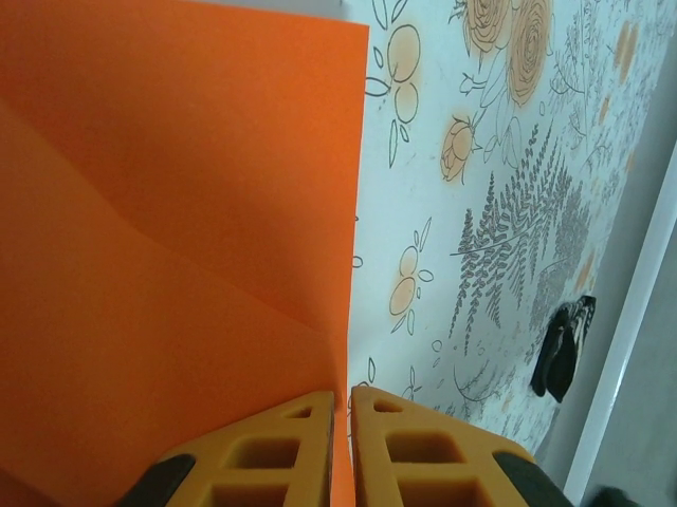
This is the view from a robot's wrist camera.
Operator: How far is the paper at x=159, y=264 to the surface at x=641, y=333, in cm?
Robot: ~68.7 cm
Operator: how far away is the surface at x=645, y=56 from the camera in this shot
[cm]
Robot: ~35.6 cm
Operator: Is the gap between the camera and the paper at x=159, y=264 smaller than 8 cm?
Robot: Yep
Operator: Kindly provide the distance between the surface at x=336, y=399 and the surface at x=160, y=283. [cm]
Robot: ~4.6 cm
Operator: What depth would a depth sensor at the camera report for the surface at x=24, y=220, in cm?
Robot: ~4.6 cm
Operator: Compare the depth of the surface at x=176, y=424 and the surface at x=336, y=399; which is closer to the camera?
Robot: The surface at x=176, y=424
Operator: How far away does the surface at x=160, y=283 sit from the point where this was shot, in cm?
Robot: ~5.8 cm
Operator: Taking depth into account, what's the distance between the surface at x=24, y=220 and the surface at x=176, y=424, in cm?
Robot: ~3.8 cm
